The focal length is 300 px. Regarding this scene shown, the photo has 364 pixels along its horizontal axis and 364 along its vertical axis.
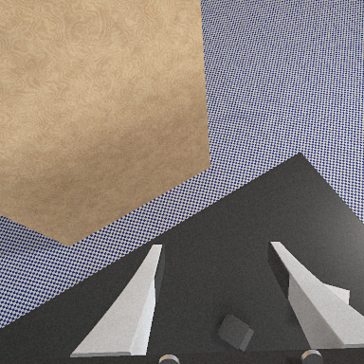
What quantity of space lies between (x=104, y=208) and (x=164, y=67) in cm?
55.5

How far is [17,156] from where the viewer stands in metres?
0.655

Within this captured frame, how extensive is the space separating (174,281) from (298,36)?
1.461 metres

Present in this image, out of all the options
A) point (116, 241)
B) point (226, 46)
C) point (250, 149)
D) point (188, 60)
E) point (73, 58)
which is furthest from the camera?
point (226, 46)

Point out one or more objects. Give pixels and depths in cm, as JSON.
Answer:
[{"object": "plug", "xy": [235, 332], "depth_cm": 37.8}]

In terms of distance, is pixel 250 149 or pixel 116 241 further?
pixel 250 149

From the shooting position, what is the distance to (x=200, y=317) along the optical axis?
0.400 metres

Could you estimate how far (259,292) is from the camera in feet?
1.326

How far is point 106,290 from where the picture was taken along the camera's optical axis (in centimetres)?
43.1

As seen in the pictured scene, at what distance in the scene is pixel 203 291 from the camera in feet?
1.358

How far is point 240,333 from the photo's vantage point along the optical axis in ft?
1.237

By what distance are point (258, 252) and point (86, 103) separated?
0.457 m

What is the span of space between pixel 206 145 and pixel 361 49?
0.986 metres

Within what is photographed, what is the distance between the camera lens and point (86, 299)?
43.0 cm

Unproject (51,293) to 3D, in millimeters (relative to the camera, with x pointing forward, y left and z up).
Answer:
(1062, 450, -387)

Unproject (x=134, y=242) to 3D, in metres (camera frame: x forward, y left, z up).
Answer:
(1.102, 0.174, -0.221)

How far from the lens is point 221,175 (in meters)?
1.171
